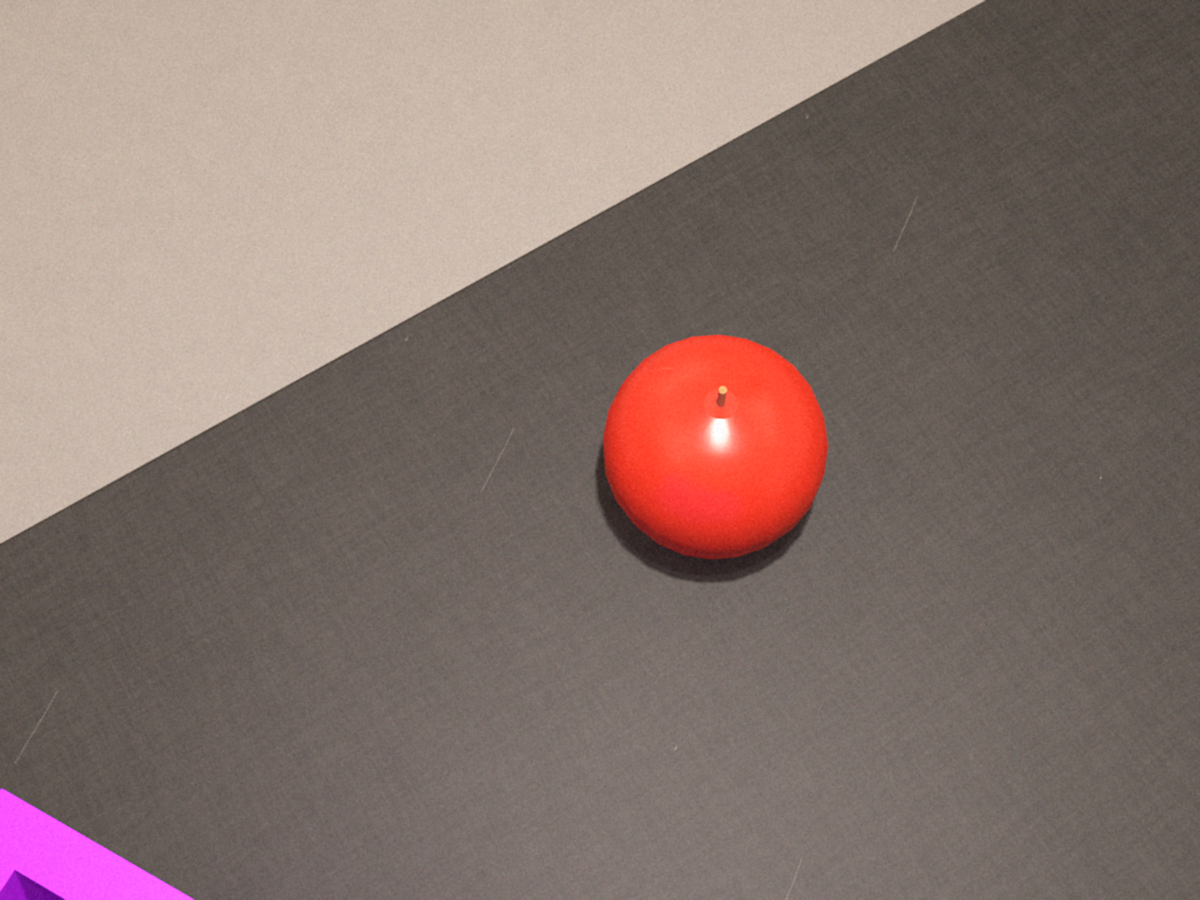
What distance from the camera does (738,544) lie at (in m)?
0.523

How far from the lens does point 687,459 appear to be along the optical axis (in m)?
0.508

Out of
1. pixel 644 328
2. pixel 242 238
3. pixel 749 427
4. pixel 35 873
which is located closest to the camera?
pixel 35 873

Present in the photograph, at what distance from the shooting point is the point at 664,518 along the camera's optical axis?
518mm

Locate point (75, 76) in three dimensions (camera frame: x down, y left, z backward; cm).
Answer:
(-32.5, 45.7, -144.1)

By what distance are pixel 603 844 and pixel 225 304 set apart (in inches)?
36.05

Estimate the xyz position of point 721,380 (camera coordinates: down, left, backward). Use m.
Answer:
(-0.022, -0.038, -0.514)

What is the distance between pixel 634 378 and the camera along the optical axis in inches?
20.84

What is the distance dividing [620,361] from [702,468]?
95mm

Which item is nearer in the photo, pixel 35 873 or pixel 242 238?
pixel 35 873

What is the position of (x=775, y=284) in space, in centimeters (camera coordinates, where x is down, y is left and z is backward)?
(-6.0, -6.4, -60.3)

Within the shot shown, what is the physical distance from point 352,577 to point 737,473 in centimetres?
14.1

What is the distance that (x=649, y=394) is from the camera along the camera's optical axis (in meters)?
0.518

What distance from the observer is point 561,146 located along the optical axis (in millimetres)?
1409

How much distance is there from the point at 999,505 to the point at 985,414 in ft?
0.113

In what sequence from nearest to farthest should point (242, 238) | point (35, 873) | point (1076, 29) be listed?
point (35, 873)
point (1076, 29)
point (242, 238)

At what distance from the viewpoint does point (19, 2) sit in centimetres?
147.2

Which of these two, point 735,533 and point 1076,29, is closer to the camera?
point 735,533

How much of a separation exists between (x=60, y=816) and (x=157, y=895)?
19.4 centimetres

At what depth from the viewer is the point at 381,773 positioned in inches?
21.03

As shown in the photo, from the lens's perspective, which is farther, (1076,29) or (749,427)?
(1076,29)

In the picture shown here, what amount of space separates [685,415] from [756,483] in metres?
0.030

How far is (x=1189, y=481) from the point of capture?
0.571 m
